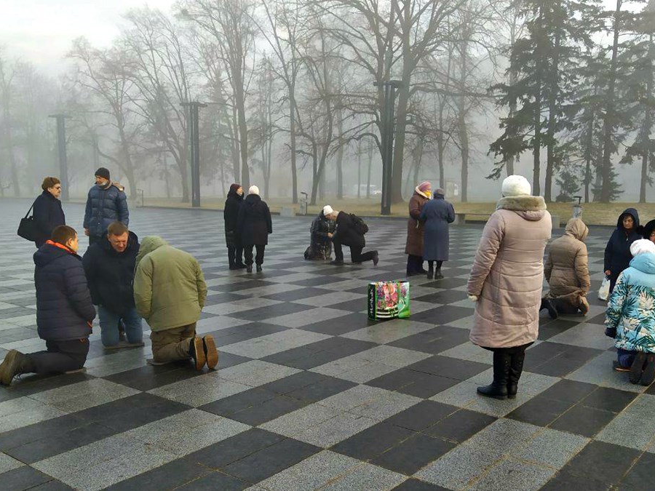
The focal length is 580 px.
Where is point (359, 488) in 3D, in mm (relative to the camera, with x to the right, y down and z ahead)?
(186, 1426, 3426)

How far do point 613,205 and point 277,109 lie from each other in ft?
96.1

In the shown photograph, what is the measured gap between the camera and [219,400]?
16.1 ft

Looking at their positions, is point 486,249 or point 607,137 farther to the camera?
point 607,137

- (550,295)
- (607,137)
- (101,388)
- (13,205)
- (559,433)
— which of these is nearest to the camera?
(559,433)

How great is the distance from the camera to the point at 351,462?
3.76 meters

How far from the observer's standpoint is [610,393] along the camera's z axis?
16.4 ft

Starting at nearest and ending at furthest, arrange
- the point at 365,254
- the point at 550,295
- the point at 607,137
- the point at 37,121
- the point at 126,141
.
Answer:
1. the point at 550,295
2. the point at 365,254
3. the point at 607,137
4. the point at 126,141
5. the point at 37,121

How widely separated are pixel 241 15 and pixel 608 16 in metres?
24.3

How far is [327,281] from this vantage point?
10745 millimetres

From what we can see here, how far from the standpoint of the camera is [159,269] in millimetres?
5734

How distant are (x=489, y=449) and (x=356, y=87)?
35664 millimetres

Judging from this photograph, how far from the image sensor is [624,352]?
18.1 ft

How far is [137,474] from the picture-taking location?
11.9ft

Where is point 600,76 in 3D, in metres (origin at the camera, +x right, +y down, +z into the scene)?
(16.20, -10.03, 34.39)

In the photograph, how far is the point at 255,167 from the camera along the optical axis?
240 feet

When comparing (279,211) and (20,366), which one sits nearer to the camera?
(20,366)

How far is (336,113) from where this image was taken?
40746mm

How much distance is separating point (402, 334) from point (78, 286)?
3.60 m

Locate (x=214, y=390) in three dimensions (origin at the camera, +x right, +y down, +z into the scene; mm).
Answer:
(-988, 1272, 5133)

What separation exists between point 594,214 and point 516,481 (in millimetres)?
25898

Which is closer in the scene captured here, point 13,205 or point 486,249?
point 486,249

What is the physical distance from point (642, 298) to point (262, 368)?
11.7ft
